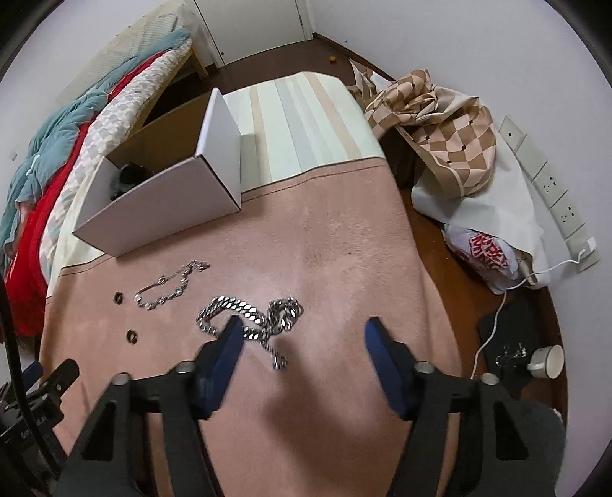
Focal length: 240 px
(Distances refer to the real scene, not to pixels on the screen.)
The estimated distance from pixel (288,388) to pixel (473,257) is 509 mm.
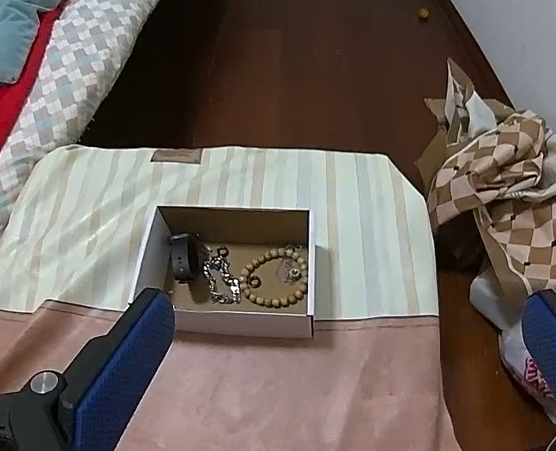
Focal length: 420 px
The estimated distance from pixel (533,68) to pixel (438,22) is 731 mm.
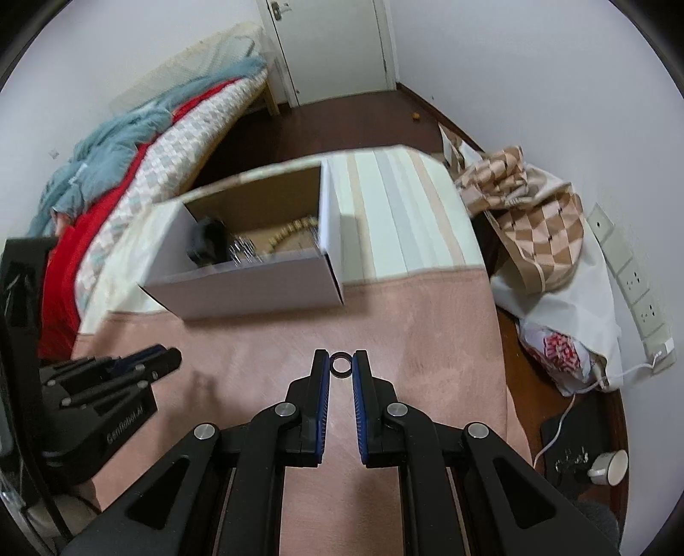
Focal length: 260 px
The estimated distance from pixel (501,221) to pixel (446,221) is 484 mm.
